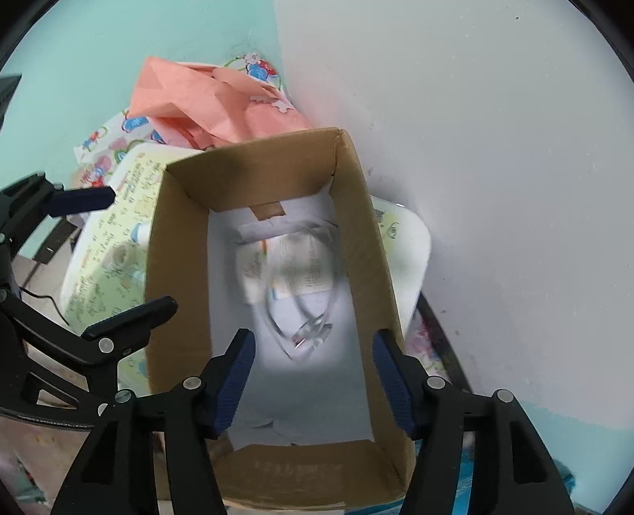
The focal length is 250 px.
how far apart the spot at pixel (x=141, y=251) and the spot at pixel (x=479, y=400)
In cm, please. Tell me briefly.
Looks like 36.9 cm.

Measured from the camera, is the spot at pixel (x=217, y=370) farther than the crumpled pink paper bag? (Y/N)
N.

